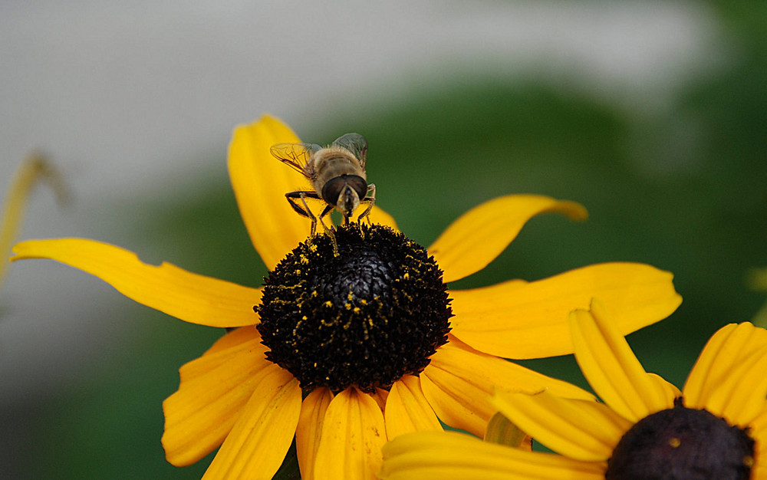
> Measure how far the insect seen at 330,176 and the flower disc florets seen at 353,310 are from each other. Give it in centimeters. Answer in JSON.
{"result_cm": 1.6}
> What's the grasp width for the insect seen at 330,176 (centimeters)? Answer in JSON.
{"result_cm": 0.9}
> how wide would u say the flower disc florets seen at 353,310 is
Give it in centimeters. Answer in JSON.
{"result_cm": 1.6}
